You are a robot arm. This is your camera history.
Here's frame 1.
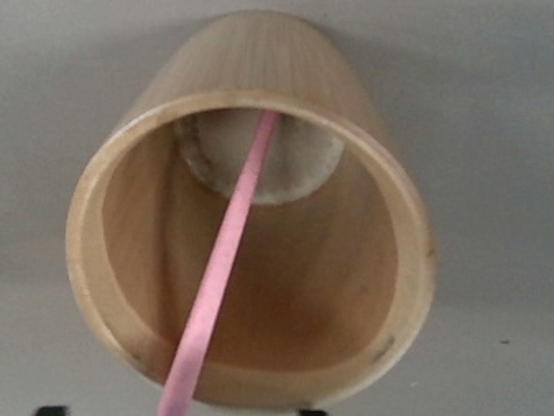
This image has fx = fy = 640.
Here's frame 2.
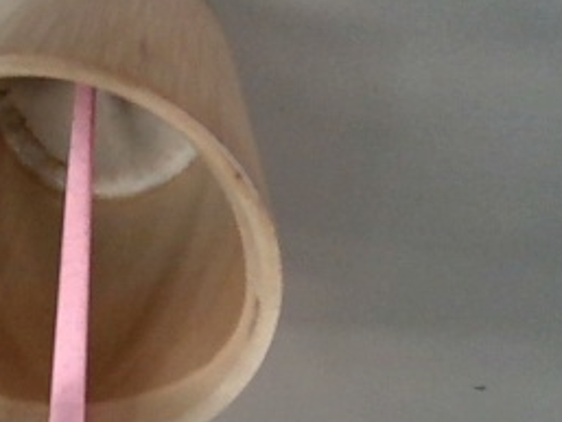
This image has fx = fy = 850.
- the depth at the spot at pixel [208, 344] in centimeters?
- 16.6 cm
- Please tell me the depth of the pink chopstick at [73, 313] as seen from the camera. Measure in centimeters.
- 15.3 cm
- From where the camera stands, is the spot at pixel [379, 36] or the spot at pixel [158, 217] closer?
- The spot at pixel [158, 217]
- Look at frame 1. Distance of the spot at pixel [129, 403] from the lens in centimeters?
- 32.0 cm
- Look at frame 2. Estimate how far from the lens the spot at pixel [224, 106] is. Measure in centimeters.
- 16.6 cm
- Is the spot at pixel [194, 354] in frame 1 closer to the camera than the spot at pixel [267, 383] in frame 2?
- Yes
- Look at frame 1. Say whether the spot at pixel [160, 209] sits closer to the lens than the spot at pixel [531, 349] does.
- Yes
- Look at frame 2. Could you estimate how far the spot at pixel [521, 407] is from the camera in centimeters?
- 32.7 cm
